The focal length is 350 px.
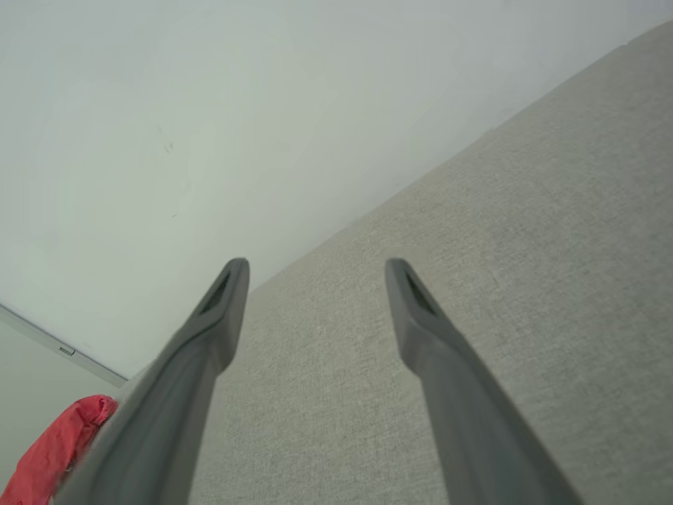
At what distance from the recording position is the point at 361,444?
22.6cm

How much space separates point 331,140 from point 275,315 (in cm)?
32.2

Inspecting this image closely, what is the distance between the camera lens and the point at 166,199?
2.118 ft

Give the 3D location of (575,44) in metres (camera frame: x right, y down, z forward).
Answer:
(0.351, -0.305, 0.507)

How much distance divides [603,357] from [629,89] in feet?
0.866

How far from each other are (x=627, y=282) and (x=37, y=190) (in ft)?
2.918

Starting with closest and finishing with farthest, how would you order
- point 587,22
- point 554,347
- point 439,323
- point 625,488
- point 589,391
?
point 439,323
point 625,488
point 589,391
point 554,347
point 587,22

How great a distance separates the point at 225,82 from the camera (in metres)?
0.535

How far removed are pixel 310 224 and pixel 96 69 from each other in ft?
1.467

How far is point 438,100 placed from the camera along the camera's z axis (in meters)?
0.551

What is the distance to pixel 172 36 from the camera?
50.0 centimetres

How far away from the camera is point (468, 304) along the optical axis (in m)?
0.248

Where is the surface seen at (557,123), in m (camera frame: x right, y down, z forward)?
(0.210, -0.124, 0.335)

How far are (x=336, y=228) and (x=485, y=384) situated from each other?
0.611 meters

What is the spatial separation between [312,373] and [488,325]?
0.151 m

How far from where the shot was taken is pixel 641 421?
0.154 metres

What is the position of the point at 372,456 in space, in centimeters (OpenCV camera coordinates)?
(2.3, 12.8, 21.7)

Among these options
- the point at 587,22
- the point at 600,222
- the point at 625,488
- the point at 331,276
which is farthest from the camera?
the point at 587,22

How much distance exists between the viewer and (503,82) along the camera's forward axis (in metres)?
0.536

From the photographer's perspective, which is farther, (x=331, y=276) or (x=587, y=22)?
(x=587, y=22)

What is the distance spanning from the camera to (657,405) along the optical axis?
154mm

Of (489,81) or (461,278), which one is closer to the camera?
(461,278)

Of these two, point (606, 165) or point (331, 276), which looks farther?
point (331, 276)
